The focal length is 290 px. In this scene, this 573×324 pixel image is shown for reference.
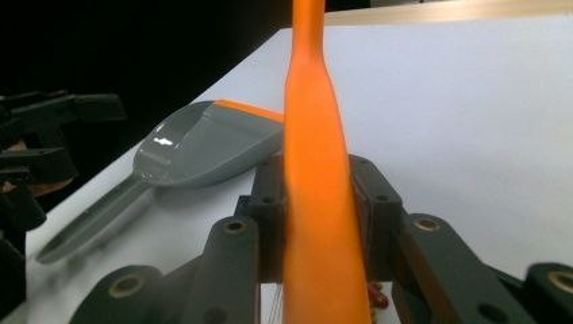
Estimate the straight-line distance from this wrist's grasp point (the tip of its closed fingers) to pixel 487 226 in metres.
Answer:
0.12

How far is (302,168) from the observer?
0.09m

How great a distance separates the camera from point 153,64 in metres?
0.75

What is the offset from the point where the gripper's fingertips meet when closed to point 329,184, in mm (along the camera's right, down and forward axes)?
(3, 0, -28)

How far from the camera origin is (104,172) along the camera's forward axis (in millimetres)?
415

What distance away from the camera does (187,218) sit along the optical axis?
0.883 ft

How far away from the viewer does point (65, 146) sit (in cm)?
26.0

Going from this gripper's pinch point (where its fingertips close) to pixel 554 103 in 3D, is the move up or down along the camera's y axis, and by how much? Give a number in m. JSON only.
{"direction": "up", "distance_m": 0.046}

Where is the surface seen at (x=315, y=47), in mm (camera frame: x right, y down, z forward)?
(11, -41, 105)

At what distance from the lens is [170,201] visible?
297 mm

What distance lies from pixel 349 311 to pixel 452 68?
0.27 metres

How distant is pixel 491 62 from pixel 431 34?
8.9 cm

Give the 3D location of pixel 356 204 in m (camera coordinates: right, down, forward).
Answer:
(0.020, 0.012, 0.084)

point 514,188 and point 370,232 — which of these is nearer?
point 370,232

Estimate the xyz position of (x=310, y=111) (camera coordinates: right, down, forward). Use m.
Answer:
(0.008, -0.016, 0.093)

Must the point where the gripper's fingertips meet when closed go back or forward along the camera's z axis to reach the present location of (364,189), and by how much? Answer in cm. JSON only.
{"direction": "back", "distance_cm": 3.1}

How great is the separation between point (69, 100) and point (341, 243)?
0.916ft

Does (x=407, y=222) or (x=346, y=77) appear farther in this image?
(x=346, y=77)

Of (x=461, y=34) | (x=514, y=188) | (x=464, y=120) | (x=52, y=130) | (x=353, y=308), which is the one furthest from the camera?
(x=461, y=34)

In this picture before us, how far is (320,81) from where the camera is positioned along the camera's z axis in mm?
98

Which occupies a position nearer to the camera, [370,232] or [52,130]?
[370,232]

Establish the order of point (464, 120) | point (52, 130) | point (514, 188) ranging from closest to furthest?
point (514, 188) < point (464, 120) < point (52, 130)

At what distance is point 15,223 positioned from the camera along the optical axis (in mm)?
259

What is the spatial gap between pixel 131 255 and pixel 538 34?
0.41 metres

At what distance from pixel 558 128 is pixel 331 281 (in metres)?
0.20

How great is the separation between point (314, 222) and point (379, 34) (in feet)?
1.17

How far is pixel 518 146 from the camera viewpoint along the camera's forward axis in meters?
0.19
